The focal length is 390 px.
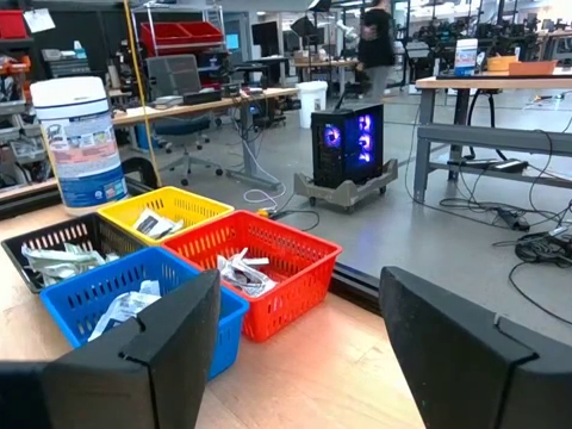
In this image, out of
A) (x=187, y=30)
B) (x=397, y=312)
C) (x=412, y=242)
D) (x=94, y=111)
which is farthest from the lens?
(x=187, y=30)

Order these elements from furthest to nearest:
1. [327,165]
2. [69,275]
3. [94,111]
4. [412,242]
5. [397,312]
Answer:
[327,165], [412,242], [94,111], [69,275], [397,312]

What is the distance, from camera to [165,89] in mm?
4035

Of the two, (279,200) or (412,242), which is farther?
(279,200)

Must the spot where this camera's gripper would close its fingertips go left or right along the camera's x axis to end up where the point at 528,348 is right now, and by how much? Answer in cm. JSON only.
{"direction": "right", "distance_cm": 3.5}

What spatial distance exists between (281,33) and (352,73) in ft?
3.838

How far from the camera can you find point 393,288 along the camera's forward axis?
3.86 inches

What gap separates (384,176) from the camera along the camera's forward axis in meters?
3.095

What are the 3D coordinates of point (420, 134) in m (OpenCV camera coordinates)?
(0.877, -0.530, 2.595)

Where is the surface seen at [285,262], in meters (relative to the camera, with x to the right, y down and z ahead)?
(-0.001, 0.052, 0.415)

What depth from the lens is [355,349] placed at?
31.5 cm

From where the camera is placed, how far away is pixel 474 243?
88.95 inches

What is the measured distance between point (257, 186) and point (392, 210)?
49.17 inches

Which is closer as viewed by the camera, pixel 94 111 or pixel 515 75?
pixel 94 111

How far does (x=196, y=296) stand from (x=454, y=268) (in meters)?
2.170

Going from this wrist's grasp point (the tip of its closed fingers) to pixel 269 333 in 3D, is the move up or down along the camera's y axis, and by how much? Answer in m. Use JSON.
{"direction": "down", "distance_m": 0.082}

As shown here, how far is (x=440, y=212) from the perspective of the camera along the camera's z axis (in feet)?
8.827

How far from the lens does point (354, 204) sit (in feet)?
9.756

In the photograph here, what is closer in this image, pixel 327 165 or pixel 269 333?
pixel 269 333

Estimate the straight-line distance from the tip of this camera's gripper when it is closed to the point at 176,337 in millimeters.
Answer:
48

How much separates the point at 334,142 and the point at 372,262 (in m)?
0.958

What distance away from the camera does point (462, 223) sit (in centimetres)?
250.9

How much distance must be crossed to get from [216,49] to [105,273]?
22.893 ft

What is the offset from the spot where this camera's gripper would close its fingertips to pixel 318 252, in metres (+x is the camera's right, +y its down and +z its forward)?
(0.028, 0.017, 0.270)

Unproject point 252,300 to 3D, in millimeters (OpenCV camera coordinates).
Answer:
(-27, 68, 300)

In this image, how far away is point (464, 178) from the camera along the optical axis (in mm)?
3262

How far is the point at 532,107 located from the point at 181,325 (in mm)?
5315
